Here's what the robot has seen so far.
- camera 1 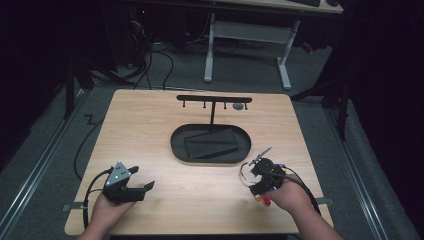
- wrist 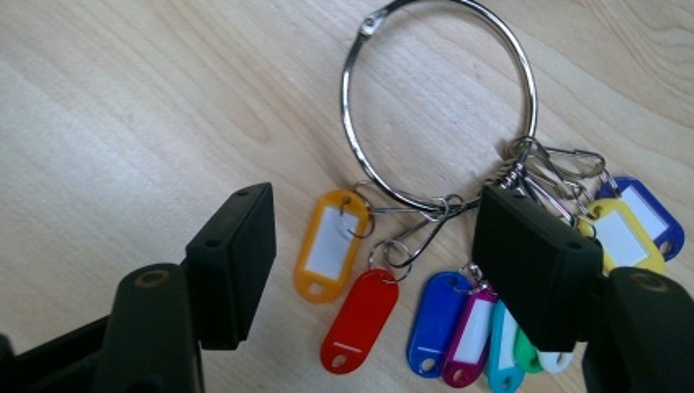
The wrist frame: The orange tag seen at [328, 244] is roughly 2.2 cm across.
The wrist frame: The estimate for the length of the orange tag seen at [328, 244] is 4.8 cm.
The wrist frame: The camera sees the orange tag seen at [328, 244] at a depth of 14.4 cm.
